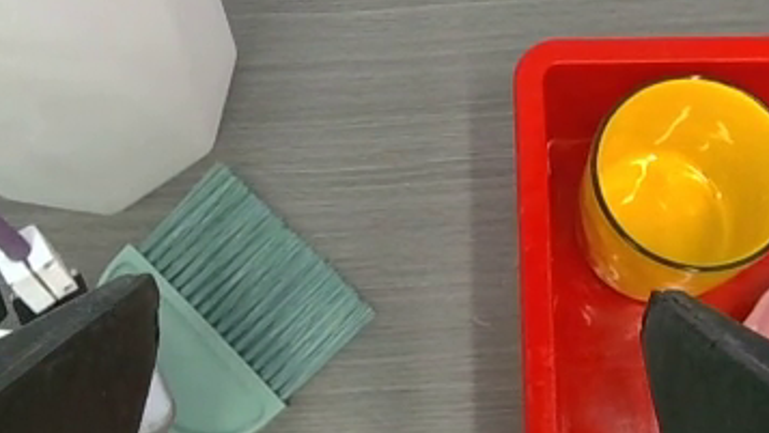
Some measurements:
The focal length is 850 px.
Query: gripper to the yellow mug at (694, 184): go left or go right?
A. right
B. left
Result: A
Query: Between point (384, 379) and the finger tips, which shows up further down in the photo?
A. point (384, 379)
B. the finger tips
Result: A
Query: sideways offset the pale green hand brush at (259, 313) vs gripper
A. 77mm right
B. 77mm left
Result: B
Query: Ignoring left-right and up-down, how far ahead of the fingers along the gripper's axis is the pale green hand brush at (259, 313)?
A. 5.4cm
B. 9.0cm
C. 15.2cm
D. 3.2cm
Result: C
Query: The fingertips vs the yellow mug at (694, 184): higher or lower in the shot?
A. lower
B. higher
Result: A
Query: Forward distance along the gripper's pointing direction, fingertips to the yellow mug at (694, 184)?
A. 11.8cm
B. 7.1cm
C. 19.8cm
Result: C
